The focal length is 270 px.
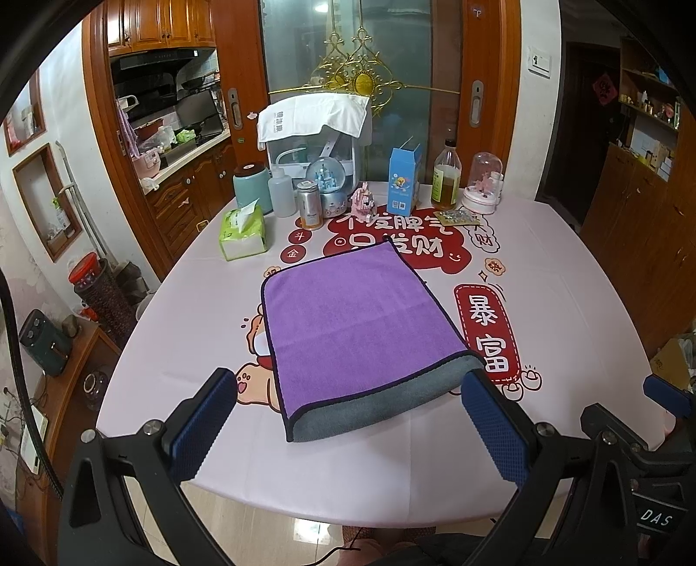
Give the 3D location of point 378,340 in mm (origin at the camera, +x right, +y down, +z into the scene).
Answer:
(49, 70, 408)

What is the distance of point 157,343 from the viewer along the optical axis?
41.5cm

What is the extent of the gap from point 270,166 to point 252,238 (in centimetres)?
29.0

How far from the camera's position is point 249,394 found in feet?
1.161

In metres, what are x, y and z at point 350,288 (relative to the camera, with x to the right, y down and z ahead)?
(0.008, -0.011, 0.486)

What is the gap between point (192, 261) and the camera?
584 millimetres

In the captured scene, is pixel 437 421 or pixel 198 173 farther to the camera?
pixel 198 173

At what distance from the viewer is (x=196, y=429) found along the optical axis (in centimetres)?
7.3

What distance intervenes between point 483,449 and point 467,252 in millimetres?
422

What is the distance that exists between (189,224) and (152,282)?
45.0 cm

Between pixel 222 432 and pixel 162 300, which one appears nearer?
pixel 222 432

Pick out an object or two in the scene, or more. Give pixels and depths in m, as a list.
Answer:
- green tissue pack (242, 233): 0.542 m
- snow globe (329, 183): 0.621 m
- teal canister (252, 187): 0.632 m
- pink table (566, 279): 0.489 m
- blue carton (405, 183): 0.601 m
- purple towel (357, 318): 0.439 m

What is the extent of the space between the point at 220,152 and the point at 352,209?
170.5 centimetres

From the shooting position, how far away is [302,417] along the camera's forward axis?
31.2 cm

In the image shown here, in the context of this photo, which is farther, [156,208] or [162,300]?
[156,208]

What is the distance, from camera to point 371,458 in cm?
29.0

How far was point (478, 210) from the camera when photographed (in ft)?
2.219

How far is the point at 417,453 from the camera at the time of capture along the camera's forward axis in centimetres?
29.0
